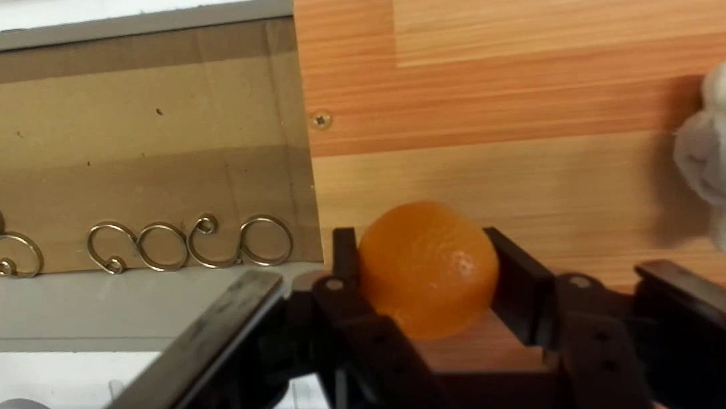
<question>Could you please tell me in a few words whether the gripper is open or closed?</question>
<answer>Closed around an object</answer>
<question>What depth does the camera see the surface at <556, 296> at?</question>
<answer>123 mm</answer>
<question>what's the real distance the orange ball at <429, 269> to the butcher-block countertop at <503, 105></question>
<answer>73 mm</answer>
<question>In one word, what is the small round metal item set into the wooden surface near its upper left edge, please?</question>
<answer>Screw</answer>
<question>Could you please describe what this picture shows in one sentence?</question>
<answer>A black gripper holds a round orange object above a wood-grain surface, with curly metal wire on a brown panel to the left and something white and fluffy at the right edge.</answer>
